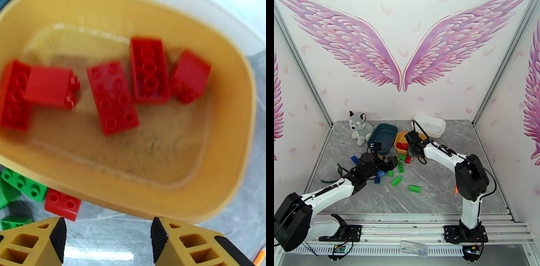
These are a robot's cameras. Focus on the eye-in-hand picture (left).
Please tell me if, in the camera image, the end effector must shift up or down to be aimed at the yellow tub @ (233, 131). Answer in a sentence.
Go up.
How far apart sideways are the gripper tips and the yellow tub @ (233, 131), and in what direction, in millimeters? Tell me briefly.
108 millimeters to the right.
